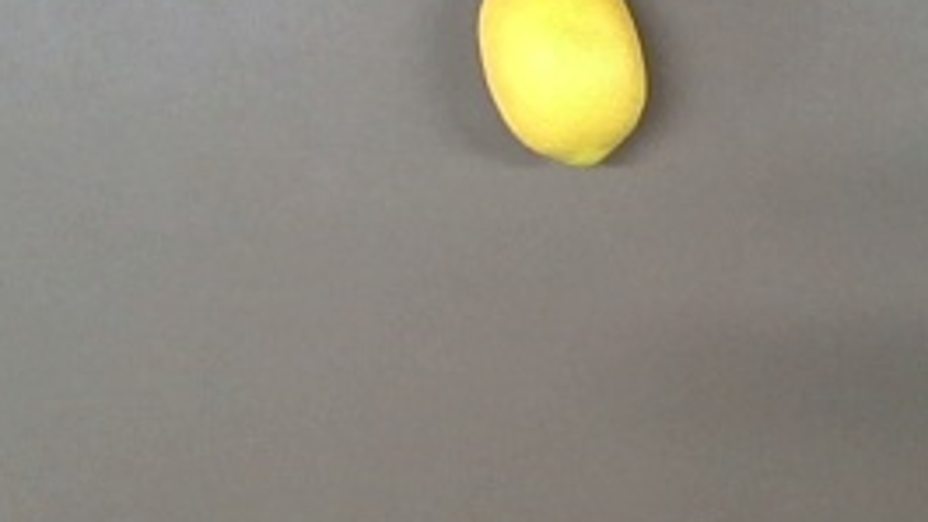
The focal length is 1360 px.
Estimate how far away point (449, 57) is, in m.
0.58
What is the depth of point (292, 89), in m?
0.58
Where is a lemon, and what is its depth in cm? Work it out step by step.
Pixel: (562, 57)
Opposite edges: (489, 76), (635, 27)
Apparent size = sqrt((635 - 489)^2 + (76 - 27)^2) = 154 px
Real size ≈ 5.9 cm
Depth = focal length * real size / apparent size = 1360 * 5.9 / 154 = 52.1 cm
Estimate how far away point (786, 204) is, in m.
0.58
